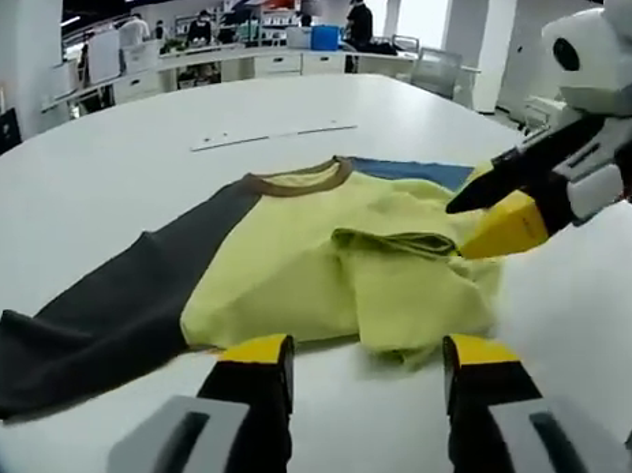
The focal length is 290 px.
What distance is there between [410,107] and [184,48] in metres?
5.003

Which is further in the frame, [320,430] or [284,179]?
[284,179]

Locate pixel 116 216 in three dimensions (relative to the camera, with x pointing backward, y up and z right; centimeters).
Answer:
(-30.1, 2.0, -25.6)

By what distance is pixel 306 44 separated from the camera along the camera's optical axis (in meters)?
2.241

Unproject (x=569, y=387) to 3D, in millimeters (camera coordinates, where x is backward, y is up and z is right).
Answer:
(-126, -118, 177)

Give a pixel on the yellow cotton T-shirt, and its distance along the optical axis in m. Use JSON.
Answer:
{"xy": [326, 266], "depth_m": 0.196}

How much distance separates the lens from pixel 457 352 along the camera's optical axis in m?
0.090

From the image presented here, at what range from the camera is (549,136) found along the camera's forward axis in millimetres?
129

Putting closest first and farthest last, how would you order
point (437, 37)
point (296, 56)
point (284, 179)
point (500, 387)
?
point (500, 387)
point (284, 179)
point (296, 56)
point (437, 37)

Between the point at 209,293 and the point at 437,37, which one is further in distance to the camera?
the point at 437,37

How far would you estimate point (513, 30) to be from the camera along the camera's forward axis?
9.578ft

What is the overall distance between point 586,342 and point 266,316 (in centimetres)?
25.7

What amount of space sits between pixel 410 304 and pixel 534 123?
3028mm

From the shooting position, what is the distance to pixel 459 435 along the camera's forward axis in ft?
0.201

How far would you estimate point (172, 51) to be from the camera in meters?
3.748

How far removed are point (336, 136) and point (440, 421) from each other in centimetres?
42.5

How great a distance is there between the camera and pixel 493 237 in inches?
4.93

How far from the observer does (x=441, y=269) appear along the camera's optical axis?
180mm
